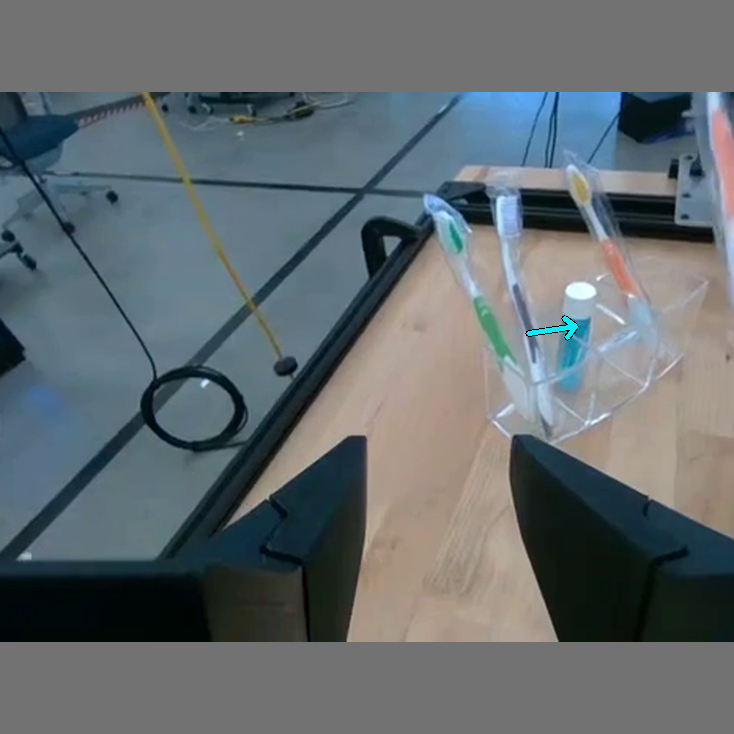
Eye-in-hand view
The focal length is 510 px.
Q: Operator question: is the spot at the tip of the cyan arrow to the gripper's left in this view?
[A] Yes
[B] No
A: B
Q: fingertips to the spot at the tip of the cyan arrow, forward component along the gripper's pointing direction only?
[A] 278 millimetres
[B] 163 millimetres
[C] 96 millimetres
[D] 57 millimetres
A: A
